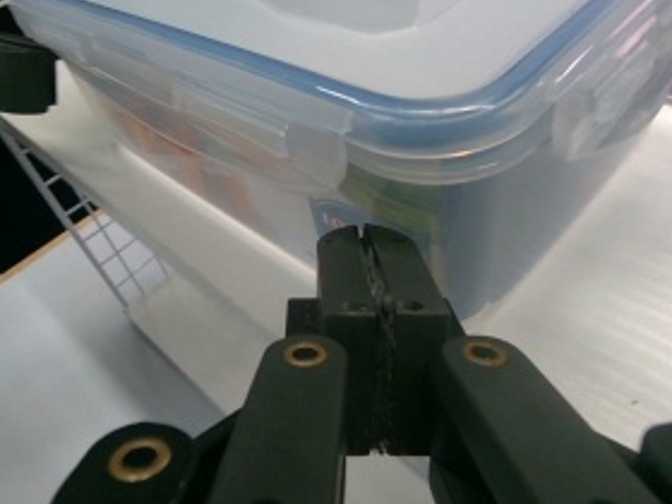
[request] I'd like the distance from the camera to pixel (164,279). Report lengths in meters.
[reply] 0.423 meters
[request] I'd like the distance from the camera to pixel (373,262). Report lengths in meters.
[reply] 0.096 meters
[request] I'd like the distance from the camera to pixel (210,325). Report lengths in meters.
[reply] 0.384 meters
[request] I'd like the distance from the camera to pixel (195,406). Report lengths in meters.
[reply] 0.358 meters
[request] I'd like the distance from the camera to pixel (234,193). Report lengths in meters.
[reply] 0.158 meters
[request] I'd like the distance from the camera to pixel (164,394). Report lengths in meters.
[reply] 0.368 meters
